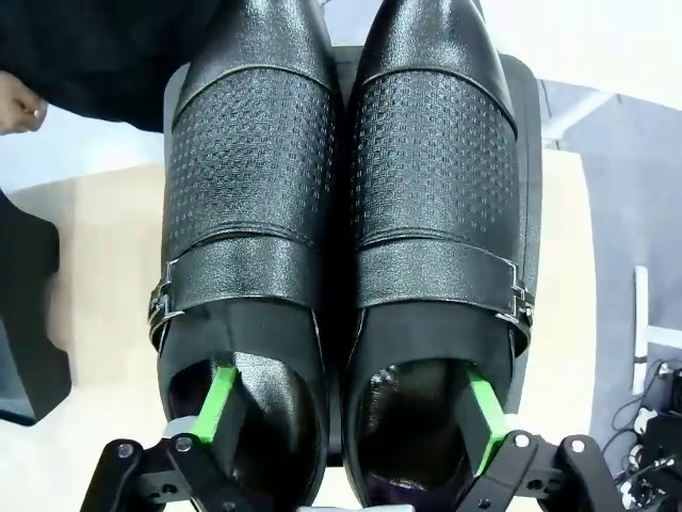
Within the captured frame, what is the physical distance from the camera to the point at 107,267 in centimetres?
29.5

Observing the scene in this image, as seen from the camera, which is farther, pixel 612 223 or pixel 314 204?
pixel 612 223

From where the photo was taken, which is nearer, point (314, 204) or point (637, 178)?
point (314, 204)

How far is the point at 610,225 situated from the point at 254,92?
1354 millimetres

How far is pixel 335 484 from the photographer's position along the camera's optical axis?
0.934 ft

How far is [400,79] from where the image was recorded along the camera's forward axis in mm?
120

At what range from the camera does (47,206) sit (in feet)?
0.979

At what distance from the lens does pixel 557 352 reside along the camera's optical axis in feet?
0.927

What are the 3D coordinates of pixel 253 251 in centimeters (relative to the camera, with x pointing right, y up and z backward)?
(-2.5, 0.4, -10.6)

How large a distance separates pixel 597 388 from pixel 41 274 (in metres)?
1.463

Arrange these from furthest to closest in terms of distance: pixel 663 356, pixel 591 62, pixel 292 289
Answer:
pixel 663 356, pixel 591 62, pixel 292 289

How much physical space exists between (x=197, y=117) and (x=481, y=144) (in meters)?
0.094

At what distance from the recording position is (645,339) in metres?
1.046

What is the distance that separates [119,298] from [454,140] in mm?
297

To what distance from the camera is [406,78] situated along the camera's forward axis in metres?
0.119

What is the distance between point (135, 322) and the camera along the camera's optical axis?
0.293m

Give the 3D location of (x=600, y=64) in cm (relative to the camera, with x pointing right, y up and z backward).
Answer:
(24.1, 18.6, -26.9)

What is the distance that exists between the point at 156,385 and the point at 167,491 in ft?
0.786

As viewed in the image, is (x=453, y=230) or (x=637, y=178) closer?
(x=453, y=230)

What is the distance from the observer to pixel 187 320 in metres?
0.107

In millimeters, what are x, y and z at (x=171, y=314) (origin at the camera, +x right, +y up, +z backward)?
(-52, -15, -110)

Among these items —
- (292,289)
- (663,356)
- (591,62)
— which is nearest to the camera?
(292,289)

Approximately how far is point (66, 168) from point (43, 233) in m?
1.149
